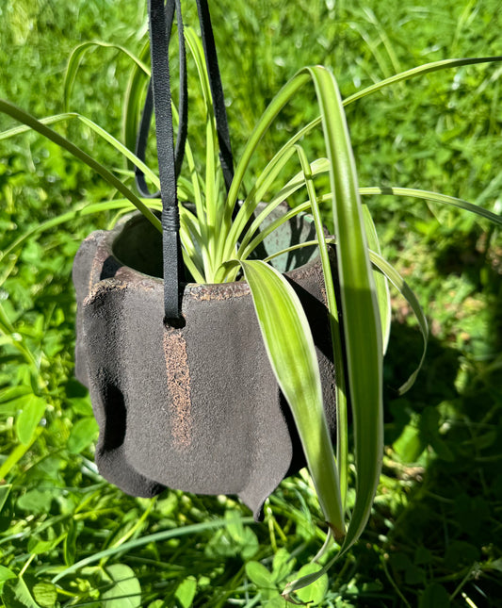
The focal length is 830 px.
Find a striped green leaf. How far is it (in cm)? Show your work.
Location: (298, 379)
Endpoints: (260, 260), (343, 535)
Span in pixels = sqrt((343 - 260)**2 + (535 - 260)**2) = 287 px
Actual span ~ 10.5 cm
Distance from the camera = focal length * actual span / span in pixels = 830 * 10.5 / 287 = 30.4 cm
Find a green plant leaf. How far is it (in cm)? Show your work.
Location: (351, 311)
Endpoints: (325, 70), (355, 541)
Span in pixels = sqrt((355 - 325)**2 + (541 - 70)**2) = 472 px
Actual span ~ 15.9 cm
Distance from the camera = focal length * actual span / span in pixels = 830 * 15.9 / 472 = 28.0 cm
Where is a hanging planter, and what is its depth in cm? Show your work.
Location: (189, 369)
Endpoints: (116, 228), (260, 511)
Span in pixels = sqrt((260 - 116)**2 + (511 - 228)**2) = 318 px
Actual span ~ 13.8 cm
Distance from the camera = focal length * actual span / span in pixels = 830 * 13.8 / 318 = 36.0 cm
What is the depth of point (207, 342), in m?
0.342
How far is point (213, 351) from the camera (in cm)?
34.3
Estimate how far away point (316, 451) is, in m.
0.291
